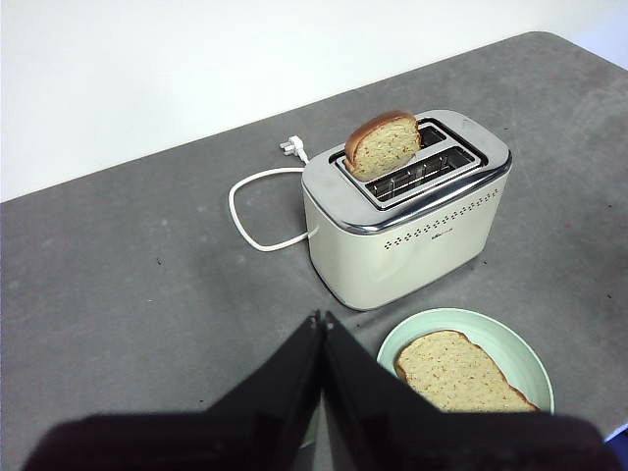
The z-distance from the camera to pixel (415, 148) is 56 cm.
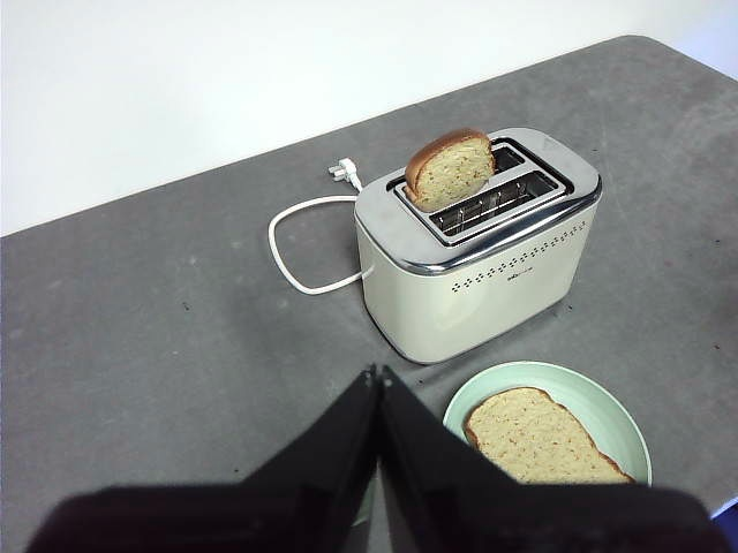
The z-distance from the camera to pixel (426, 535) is 7 cm.
